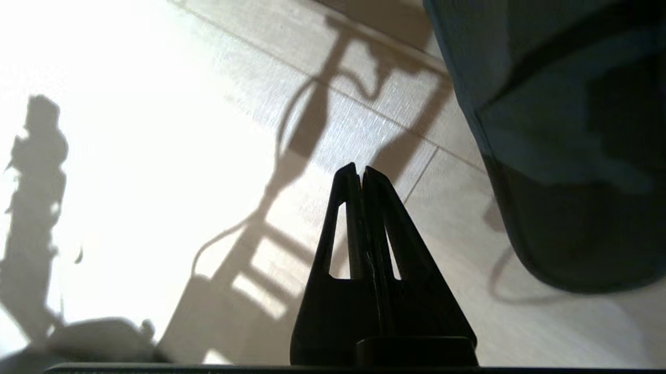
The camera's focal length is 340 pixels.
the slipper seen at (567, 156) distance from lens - 8.7 inches
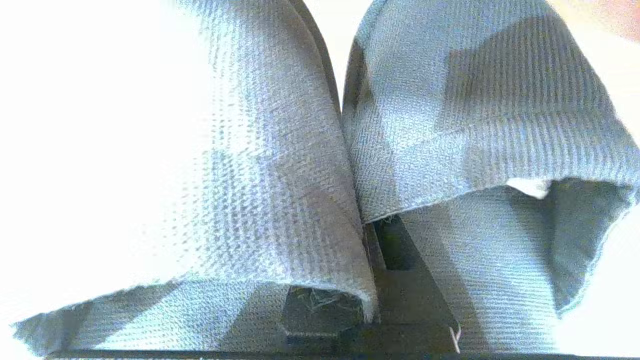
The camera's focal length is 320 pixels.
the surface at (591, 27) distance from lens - 10.0 inches
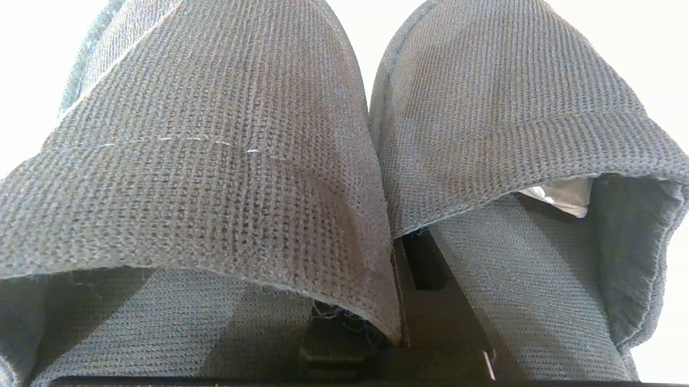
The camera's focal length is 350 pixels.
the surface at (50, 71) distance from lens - 16.5 inches
